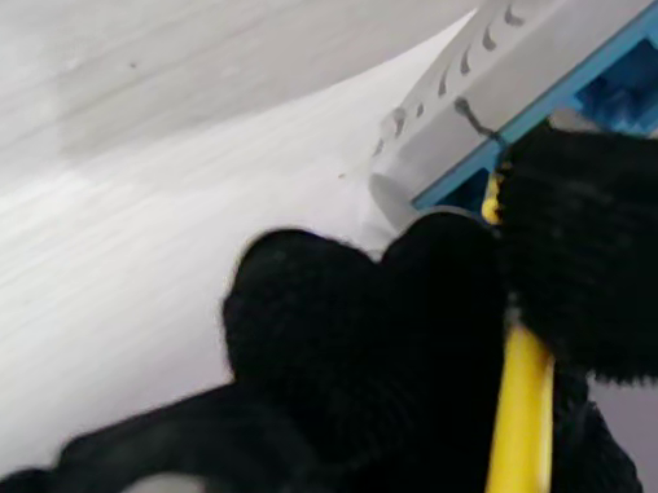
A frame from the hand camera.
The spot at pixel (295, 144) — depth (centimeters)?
Maybe 20.7 centimeters.
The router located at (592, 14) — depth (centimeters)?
Maybe 10.8 centimeters.
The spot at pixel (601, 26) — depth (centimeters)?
Maybe 10.8 centimeters.
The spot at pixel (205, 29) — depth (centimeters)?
Maybe 14.0 centimeters.
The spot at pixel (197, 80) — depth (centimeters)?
Maybe 15.4 centimeters.
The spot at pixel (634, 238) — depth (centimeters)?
Maybe 7.3 centimeters.
